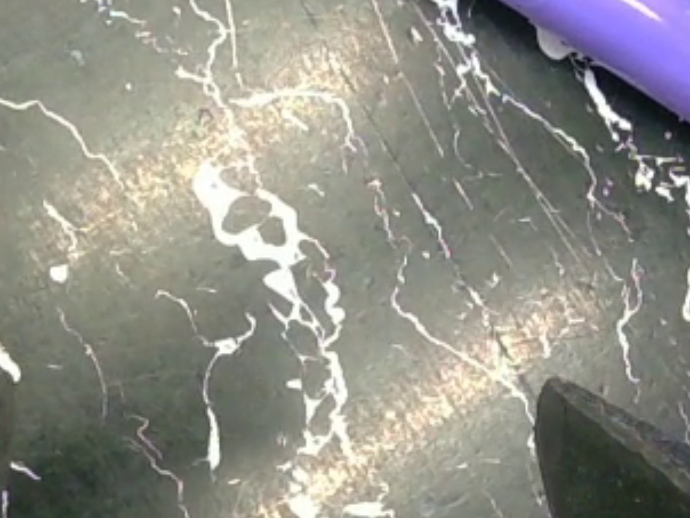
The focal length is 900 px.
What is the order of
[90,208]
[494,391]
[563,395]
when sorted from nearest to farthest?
[563,395] → [90,208] → [494,391]

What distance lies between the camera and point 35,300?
0.276 metres

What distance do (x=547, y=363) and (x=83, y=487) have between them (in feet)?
0.524

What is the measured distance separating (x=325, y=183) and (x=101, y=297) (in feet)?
0.269

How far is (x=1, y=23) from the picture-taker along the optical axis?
11.00 inches

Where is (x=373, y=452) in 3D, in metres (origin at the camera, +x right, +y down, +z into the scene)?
(0.009, 0.064, 0.295)

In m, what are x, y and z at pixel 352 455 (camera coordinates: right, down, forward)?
(0.002, 0.065, 0.294)

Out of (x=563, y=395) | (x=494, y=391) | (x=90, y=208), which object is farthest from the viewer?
(x=494, y=391)

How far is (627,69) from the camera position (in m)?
0.302

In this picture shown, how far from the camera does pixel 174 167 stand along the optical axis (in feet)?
0.945

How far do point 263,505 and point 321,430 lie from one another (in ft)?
0.100

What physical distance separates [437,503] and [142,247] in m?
0.129

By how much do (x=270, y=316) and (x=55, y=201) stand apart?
0.078 meters

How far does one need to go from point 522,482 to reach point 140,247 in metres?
0.150

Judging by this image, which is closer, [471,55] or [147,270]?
[147,270]

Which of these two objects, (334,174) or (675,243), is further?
(675,243)

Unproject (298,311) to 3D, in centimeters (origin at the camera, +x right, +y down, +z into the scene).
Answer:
(-1.6, 1.7, 29.3)

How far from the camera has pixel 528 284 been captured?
31.1 centimetres

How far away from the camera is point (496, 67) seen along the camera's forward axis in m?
0.314

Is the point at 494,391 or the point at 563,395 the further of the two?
the point at 494,391

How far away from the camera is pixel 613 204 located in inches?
12.59

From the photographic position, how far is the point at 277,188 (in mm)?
295

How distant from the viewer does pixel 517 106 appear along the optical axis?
31.5 centimetres
